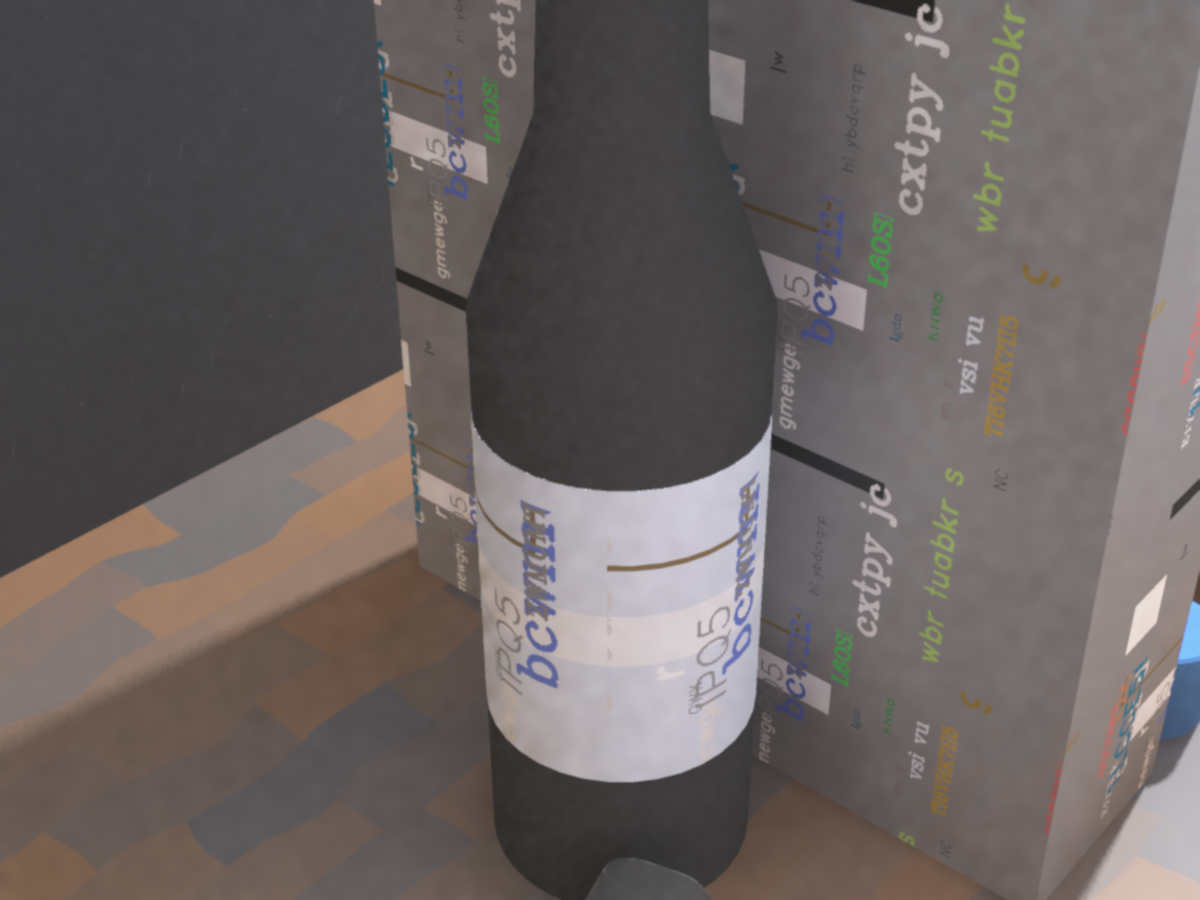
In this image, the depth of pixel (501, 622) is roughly 36.3 cm.
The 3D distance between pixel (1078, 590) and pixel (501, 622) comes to 11.5 cm.
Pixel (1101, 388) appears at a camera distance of 31.8 cm.
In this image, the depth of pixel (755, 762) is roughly 43.2 cm.
